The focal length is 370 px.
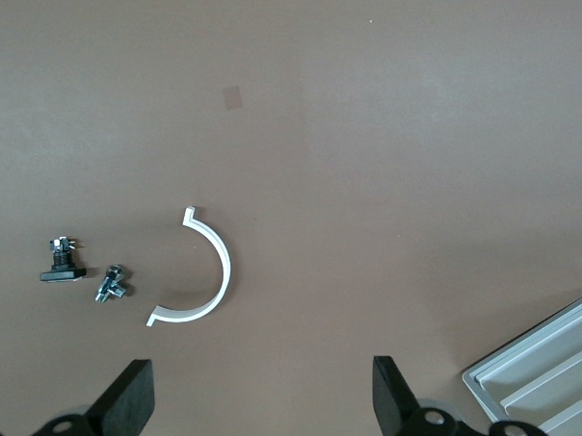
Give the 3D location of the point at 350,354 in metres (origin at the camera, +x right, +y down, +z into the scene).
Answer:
(0.096, 0.222, 0.600)

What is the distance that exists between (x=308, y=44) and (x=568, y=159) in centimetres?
41.5

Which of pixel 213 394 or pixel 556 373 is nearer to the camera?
pixel 556 373

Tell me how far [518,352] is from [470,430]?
0.59 m

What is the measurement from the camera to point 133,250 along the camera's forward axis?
562mm

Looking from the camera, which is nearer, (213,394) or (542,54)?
(542,54)

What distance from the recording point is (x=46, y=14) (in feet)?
1.65

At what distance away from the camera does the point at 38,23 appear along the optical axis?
1.657ft

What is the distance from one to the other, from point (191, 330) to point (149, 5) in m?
0.47

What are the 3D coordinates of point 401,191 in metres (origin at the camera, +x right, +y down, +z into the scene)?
(0.163, -0.040, 0.555)

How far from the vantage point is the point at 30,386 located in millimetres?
597

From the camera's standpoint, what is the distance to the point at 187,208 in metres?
0.55

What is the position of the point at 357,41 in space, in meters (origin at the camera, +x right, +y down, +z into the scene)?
(0.091, -0.243, 0.518)

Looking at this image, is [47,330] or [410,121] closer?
[410,121]

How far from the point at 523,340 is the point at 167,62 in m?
0.68

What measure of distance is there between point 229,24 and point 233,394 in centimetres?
56.4

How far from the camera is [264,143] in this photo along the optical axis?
0.54m

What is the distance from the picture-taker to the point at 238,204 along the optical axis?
55.4 centimetres

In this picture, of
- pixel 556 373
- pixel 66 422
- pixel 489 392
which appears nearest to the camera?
pixel 66 422

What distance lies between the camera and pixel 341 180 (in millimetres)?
551

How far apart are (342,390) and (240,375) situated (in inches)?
6.71

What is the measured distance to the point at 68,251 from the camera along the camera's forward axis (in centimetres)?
54.9

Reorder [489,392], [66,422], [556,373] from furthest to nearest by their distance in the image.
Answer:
[489,392] > [556,373] > [66,422]
